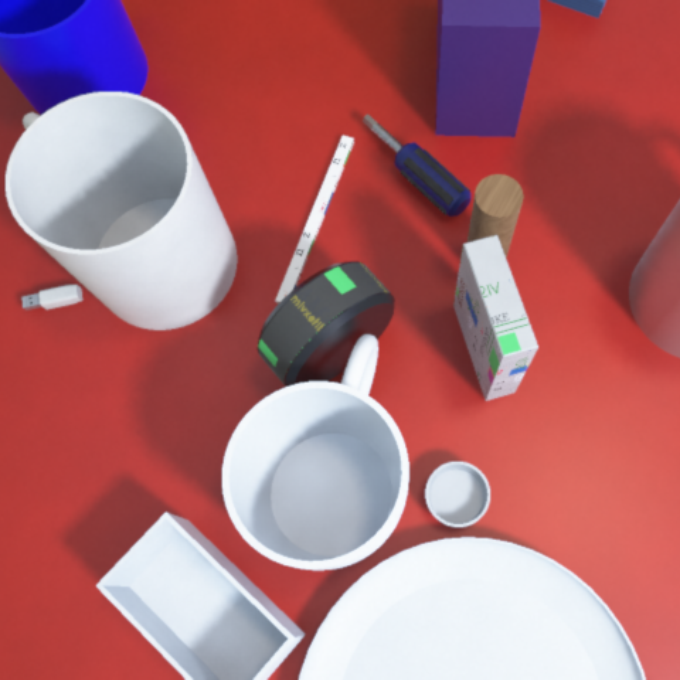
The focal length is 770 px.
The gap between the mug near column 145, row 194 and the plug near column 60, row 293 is 0.4 in.
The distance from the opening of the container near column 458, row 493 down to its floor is 0.5 in.
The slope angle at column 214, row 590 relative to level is 0°.
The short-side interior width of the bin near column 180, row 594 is 1.9 in.
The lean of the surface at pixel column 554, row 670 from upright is 90°.
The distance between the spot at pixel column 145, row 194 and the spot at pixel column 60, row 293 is 3.4 in.
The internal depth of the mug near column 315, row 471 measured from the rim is 3.4 in.
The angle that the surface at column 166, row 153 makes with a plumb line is 0°.
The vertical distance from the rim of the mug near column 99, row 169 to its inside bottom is 4.5 in.
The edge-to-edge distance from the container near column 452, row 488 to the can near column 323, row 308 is 3.5 in.
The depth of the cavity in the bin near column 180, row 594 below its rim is 1.7 in.
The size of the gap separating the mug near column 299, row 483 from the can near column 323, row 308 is 0.2 in.
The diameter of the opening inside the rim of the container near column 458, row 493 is 1.4 in.
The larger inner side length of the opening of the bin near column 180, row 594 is 3.8 in.
